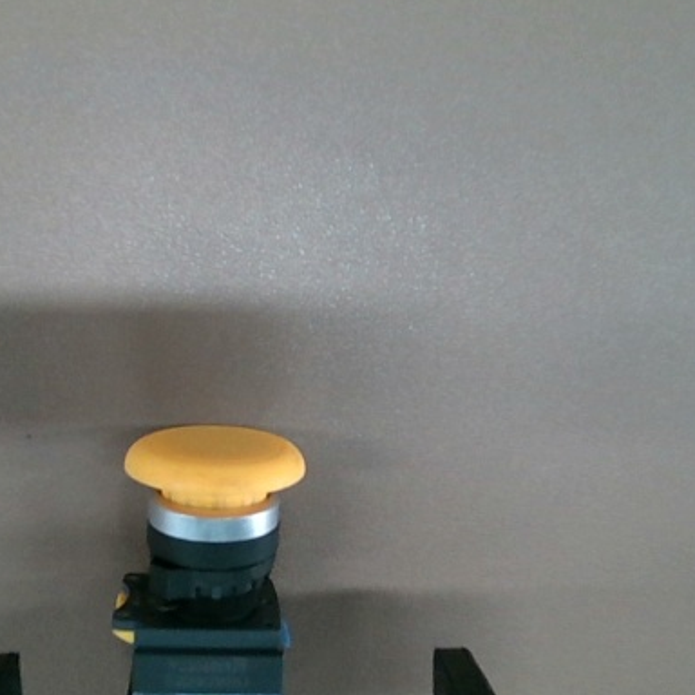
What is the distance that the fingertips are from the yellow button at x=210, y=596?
0.8 inches

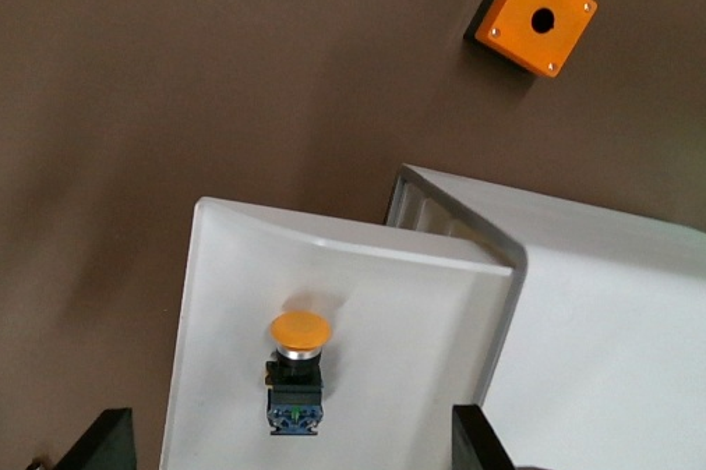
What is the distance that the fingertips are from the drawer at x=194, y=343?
8.2 inches

